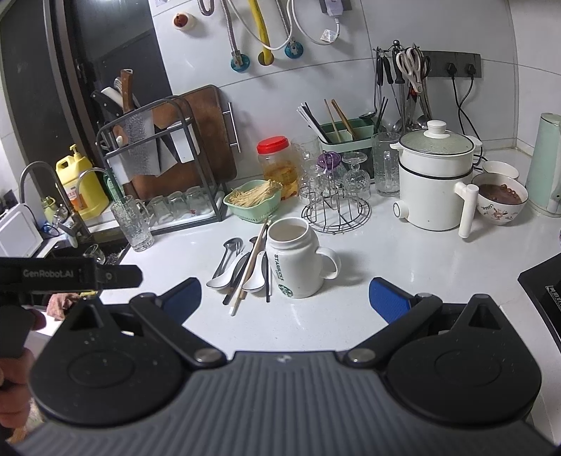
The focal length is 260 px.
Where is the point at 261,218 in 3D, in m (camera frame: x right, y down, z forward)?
(-0.050, -0.025, 0.677)

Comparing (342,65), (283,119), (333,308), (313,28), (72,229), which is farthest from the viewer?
(72,229)

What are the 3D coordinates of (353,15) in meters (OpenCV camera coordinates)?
(0.207, -0.601, 0.539)

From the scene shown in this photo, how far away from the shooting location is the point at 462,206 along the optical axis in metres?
0.450

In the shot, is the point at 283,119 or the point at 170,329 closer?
the point at 170,329

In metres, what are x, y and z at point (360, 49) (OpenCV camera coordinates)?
(0.231, -0.512, 0.601)

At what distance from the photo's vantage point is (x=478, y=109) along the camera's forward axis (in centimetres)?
65.3

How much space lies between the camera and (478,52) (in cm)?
53.4

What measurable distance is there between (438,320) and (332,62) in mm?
754

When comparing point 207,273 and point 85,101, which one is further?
point 85,101

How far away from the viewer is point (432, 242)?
0.477 meters

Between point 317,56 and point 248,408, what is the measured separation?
789 mm

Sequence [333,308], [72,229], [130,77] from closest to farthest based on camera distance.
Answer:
[333,308] → [130,77] → [72,229]

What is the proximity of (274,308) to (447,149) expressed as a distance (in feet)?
1.423

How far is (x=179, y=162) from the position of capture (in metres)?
0.669

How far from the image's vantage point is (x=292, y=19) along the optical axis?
550 mm

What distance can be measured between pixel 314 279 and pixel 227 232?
33.1 centimetres

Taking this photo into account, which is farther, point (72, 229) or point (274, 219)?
point (72, 229)

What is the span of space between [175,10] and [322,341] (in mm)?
914

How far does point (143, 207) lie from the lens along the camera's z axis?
0.740 m

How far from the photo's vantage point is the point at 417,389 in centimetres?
4.2

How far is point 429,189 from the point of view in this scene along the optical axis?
1.472ft

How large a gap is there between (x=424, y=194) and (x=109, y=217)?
1.135 meters
